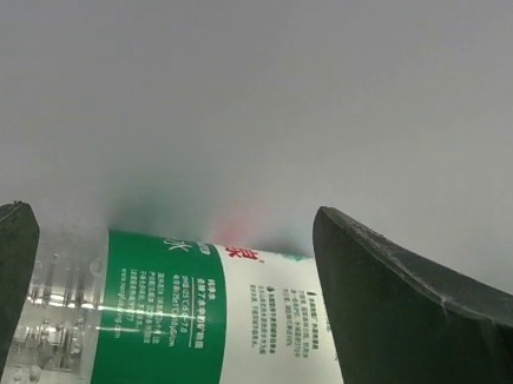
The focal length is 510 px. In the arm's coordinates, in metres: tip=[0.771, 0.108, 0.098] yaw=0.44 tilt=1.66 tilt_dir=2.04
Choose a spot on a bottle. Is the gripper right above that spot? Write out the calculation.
Bottle: pixel (172, 341)
Where the gripper would land: (157, 253)
Gap right in the image ≈ 0.006 m
Gap up in the image ≈ -0.027 m
Image right, in the arm's axes = (cos(yaw), sin(yaw)) = (cos(0.44), sin(0.44)) = (0.905, 0.426)
Image up, in the arm's axes = (-sin(yaw), cos(yaw)) = (-0.426, 0.905)
Move = gap right · image right + gap up · image up = 0.006 · (0.905, 0.426) + (-0.027) · (-0.426, 0.905) = (0.017, -0.022) m
Goal = tip + move = (0.771, 0.108) + (0.017, -0.022) = (0.788, 0.086) m
Length of the move = √(0.017² + (-0.022)²) = 0.028 m
Lined up (within 0.02 m)? 0.028 ≥ 0.02, so no
